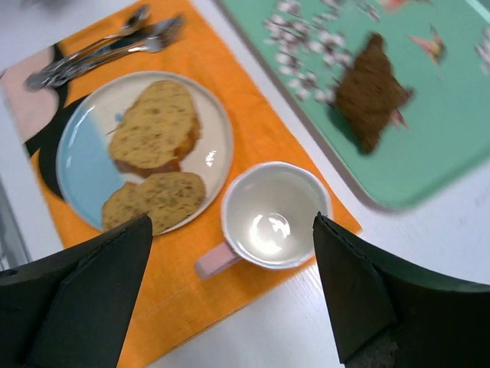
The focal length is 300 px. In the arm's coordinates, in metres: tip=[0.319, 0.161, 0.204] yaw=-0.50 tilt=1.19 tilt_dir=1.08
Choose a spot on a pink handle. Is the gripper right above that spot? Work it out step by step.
Pink handle: at (222, 256)
Where the gripper would land: (240, 242)
Gap right in the picture ≈ -0.014 m
Gap up in the picture ≈ -0.009 m
Picture right, in the arm's axes = (cos(yaw), sin(yaw)) = (cos(-0.50), sin(-0.50)) = (0.878, -0.479)
Picture up, in the arm's axes = (-sin(yaw), cos(yaw)) = (0.479, 0.878)
Move = gap right × picture right + gap up × picture up = -0.014 × (0.878, -0.479) + (-0.009) × (0.479, 0.878) = (-0.017, -0.001) m
Target = tip + move = (0.319, 0.161) + (-0.017, -0.001) = (0.302, 0.160) m
Distance to move = √((-0.017)² + (-0.001)²) = 0.017 m
Lined up (within 0.02 m)? 0.017 < 0.02, so yes
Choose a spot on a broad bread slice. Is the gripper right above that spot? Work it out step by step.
Broad bread slice: at (157, 133)
Where the gripper would land: (240, 242)
Gap right in the picture ≈ -0.098 m
Gap up in the picture ≈ 0.129 m
Picture right, in the arm's axes = (cos(yaw), sin(yaw)) = (cos(-0.50), sin(-0.50)) = (0.878, -0.479)
Picture up, in the arm's axes = (-sin(yaw), cos(yaw)) = (0.479, 0.878)
Move = gap right × picture right + gap up × picture up = -0.098 × (0.878, -0.479) + 0.129 × (0.479, 0.878) = (-0.024, 0.160) m
Target = tip + move = (0.319, 0.161) + (-0.024, 0.160) = (0.295, 0.321) m
Distance to move = √((-0.024)² + 0.160²) = 0.162 m
Lined up (within 0.02 m)? 0.162 ≥ 0.02, so no
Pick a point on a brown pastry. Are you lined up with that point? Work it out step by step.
Brown pastry: at (370, 96)
Where the gripper would land: (240, 242)
Gap right in the picture ≈ 0.133 m
Gap up in the picture ≈ 0.161 m
Picture right, in the arm's axes = (cos(yaw), sin(yaw)) = (cos(-0.50), sin(-0.50)) = (0.878, -0.479)
Picture up, in the arm's axes = (-sin(yaw), cos(yaw)) = (0.479, 0.878)
Move = gap right × picture right + gap up × picture up = 0.133 × (0.878, -0.479) + 0.161 × (0.479, 0.878) = (0.194, 0.078) m
Target = tip + move = (0.319, 0.161) + (0.194, 0.078) = (0.513, 0.239) m
Distance to move = √(0.194² + 0.078²) = 0.209 m
Lined up (within 0.02 m)? 0.209 ≥ 0.02, so no
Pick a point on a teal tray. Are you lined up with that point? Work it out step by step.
Teal tray: at (303, 41)
Where the gripper would land: (240, 242)
Gap right in the picture ≈ 0.075 m
Gap up in the picture ≈ 0.274 m
Picture right, in the arm's axes = (cos(yaw), sin(yaw)) = (cos(-0.50), sin(-0.50)) = (0.878, -0.479)
Picture up, in the arm's axes = (-sin(yaw), cos(yaw)) = (0.479, 0.878)
Move = gap right × picture right + gap up × picture up = 0.075 × (0.878, -0.479) + 0.274 × (0.479, 0.878) = (0.197, 0.205) m
Target = tip + move = (0.319, 0.161) + (0.197, 0.205) = (0.516, 0.366) m
Distance to move = √(0.197² + 0.205²) = 0.284 m
Lined up (within 0.02 m)? 0.284 ≥ 0.02, so no
